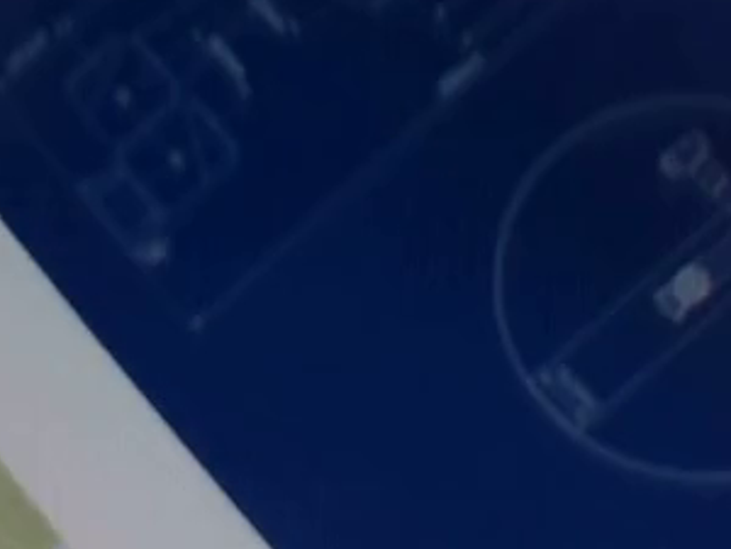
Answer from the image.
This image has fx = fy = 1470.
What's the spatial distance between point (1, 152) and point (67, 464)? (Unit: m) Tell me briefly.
The real-world distance between point (1, 152) and point (67, 464) is approximately 0.039m.
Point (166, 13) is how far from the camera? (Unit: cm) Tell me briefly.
From where the picture was taken, point (166, 13) is about 17.6cm away.
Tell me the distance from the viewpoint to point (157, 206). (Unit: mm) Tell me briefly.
The distance between the lens and point (157, 206) is 173mm.
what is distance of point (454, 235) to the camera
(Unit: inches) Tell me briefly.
From the viewpoint of this photo, point (454, 235) is 6.5in away.
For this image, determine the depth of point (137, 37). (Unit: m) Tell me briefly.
From the viewpoint of this photo, point (137, 37) is 0.176m away.
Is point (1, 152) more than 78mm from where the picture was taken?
yes
